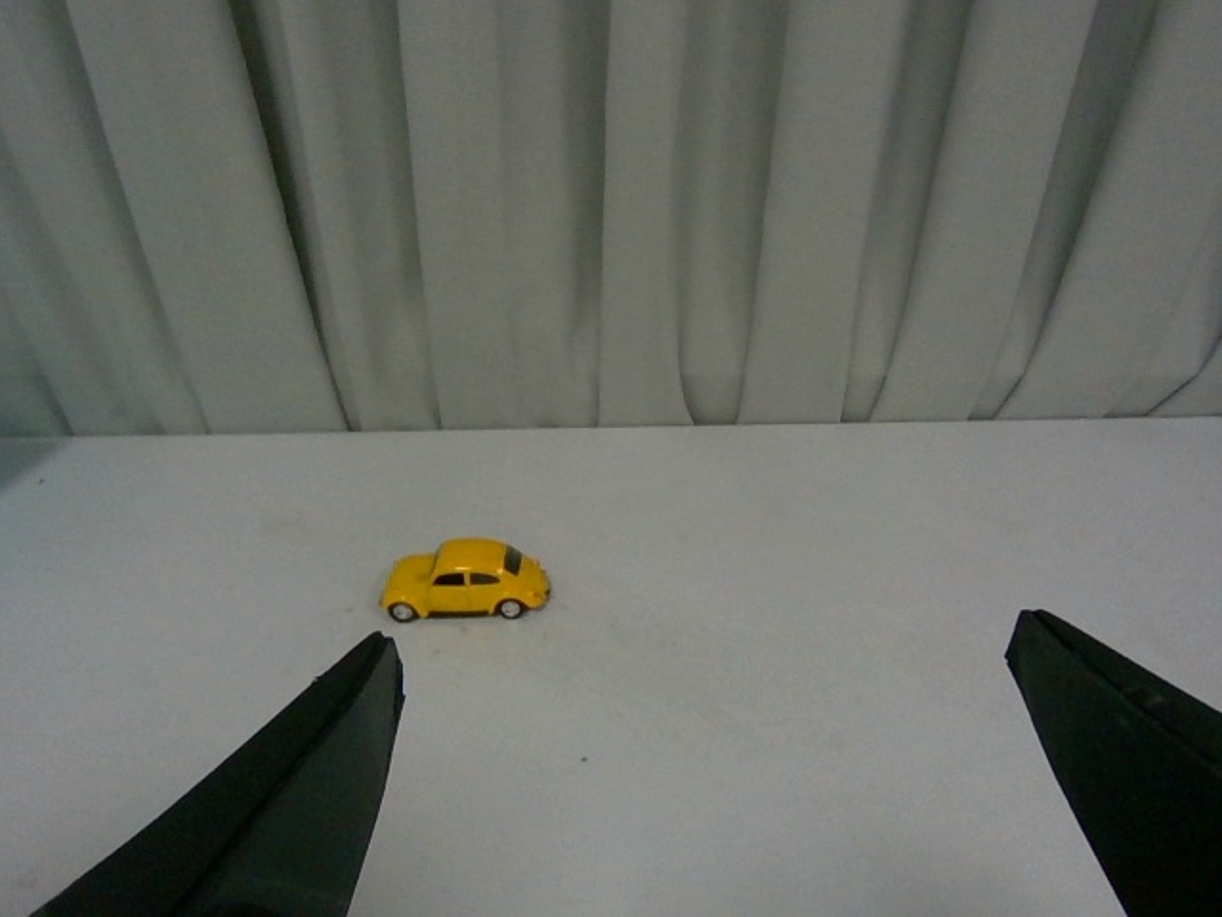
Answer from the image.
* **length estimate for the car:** 10cm.
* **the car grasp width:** 4cm.
